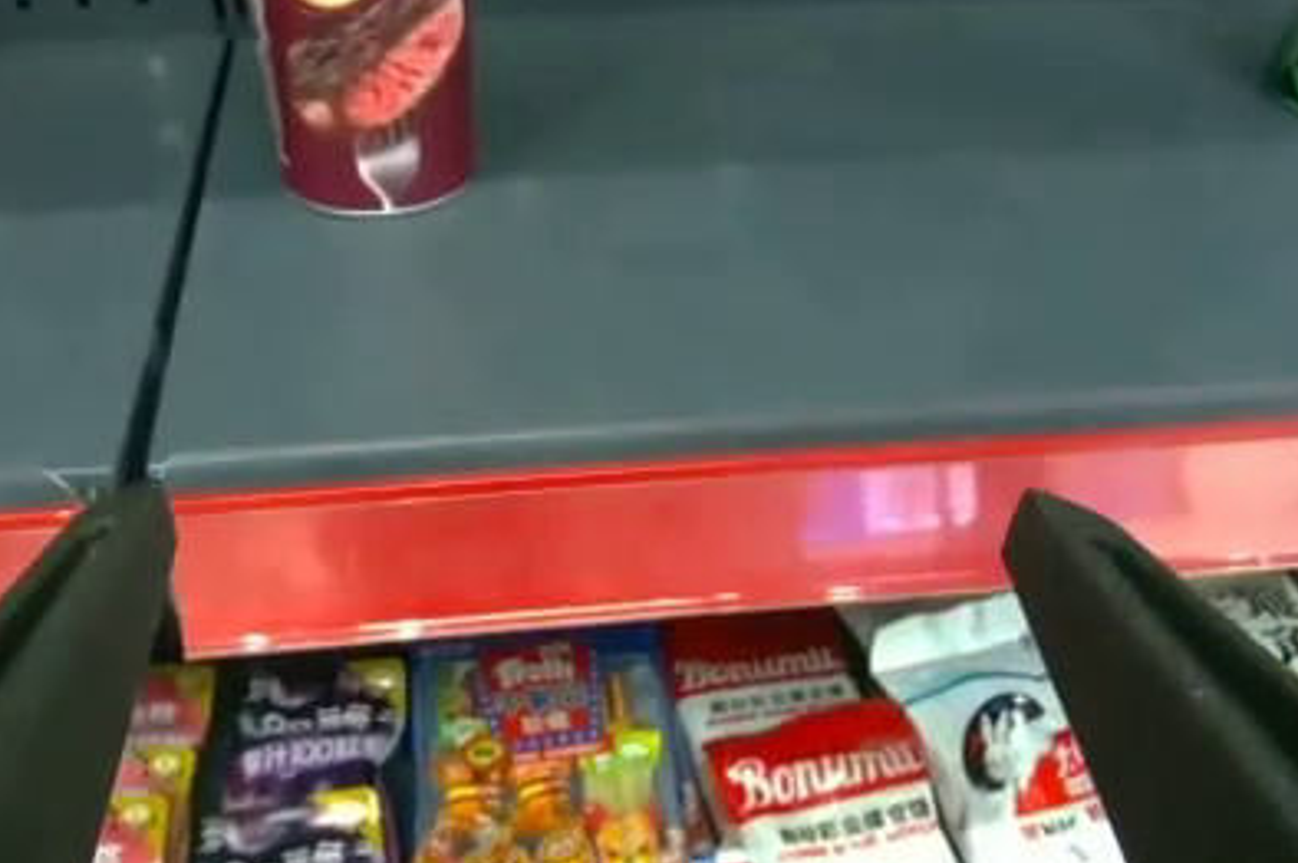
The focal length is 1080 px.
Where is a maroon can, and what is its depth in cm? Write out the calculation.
Pixel: (367, 44)
Opposite edges: (269, 90), (469, 79)
Span in pixels = √((469 - 269)² + (90 - 79)²) = 200 px
Actual span ≈ 6.1 cm
Distance from the camera = focal length · actual span / span in pixels = 1080 · 6.1 / 200 = 32.9 cm
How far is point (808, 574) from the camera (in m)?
0.27
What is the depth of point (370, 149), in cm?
33.1
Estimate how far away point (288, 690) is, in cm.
69.5
